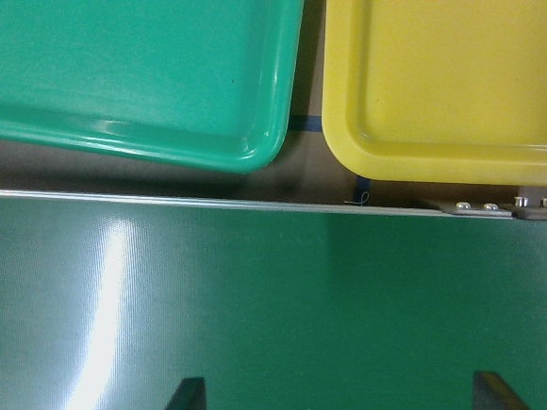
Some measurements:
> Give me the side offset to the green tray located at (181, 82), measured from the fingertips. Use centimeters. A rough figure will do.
Roughly 9 centimeters left for the green tray located at (181, 82).
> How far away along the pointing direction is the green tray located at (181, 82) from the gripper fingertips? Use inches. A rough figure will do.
Estimated 5 inches.
